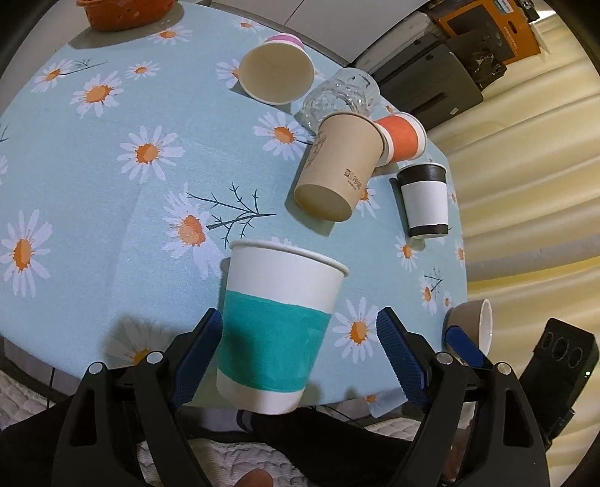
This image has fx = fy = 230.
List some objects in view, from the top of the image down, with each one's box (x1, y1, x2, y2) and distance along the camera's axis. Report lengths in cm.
white and pink paper cup: [238, 33, 314, 106]; 17.4 cm
clear glass cup: [300, 68, 380, 133]; 19.6 cm
orange and white paper cup: [375, 112, 427, 167]; 23.9 cm
brown paper cup: [294, 113, 384, 222]; 17.2 cm
black and white paper cup: [396, 161, 448, 239]; 25.4 cm
white and teal paper cup: [216, 239, 349, 415]; 10.8 cm

